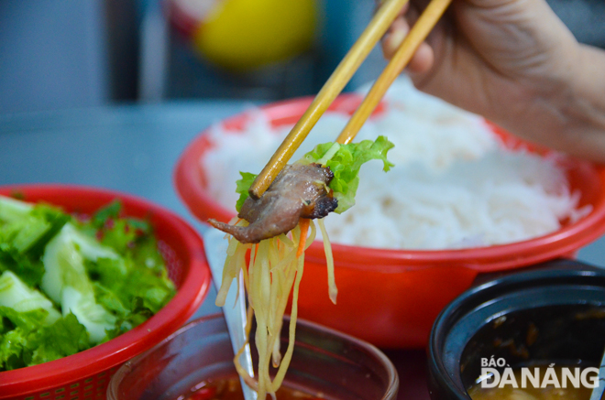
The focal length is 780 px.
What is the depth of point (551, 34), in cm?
47.6
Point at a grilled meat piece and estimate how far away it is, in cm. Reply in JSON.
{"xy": [285, 203], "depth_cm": 33.9}
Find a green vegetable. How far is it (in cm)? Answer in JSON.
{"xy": [338, 166], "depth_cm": 35.7}
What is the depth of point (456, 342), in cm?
37.1
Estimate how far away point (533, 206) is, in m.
0.526
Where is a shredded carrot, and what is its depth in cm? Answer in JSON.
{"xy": [302, 236], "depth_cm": 35.8}
